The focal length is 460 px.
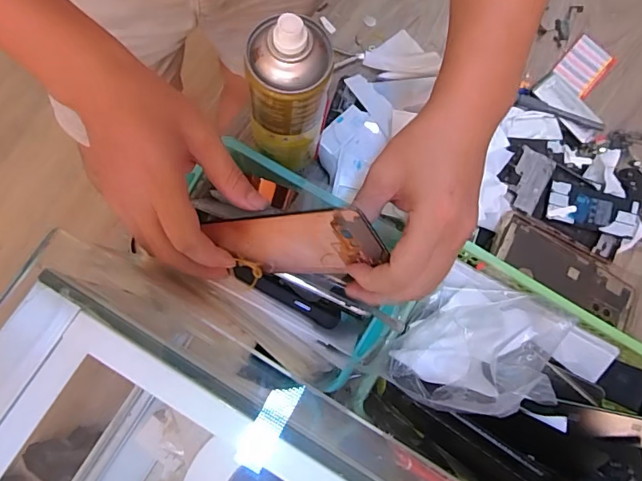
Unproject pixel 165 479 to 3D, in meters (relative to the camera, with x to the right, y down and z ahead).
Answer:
(-0.157, 0.242, 0.458)

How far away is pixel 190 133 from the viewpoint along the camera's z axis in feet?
1.019

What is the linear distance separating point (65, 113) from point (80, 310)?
614 millimetres

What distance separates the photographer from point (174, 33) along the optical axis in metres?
0.522

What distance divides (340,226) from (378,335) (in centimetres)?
14.7

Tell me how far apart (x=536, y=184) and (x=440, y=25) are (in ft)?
0.735

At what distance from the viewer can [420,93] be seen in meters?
0.515

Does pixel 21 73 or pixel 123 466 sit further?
pixel 21 73

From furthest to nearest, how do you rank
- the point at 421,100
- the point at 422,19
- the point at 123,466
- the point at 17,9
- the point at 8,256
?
the point at 8,256 > the point at 422,19 > the point at 421,100 > the point at 123,466 > the point at 17,9

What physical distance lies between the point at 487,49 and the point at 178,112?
214 millimetres

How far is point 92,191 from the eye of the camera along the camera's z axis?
1295 millimetres

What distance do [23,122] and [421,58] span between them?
121.5 cm

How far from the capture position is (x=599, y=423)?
0.422 meters

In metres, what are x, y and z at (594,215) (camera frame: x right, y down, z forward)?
(0.296, -0.027, 0.512)

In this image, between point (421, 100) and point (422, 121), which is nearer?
point (422, 121)

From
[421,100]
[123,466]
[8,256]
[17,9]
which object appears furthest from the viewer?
[8,256]

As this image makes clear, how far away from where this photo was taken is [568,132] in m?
0.553

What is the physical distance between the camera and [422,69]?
54.8 cm

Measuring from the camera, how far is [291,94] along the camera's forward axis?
32.6 cm

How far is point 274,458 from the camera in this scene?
0.178 meters

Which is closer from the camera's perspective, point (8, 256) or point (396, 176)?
point (396, 176)

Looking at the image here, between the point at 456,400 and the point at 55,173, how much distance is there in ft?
4.260

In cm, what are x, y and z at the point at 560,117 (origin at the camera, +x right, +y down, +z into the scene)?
(28.4, -14.7, 55.8)
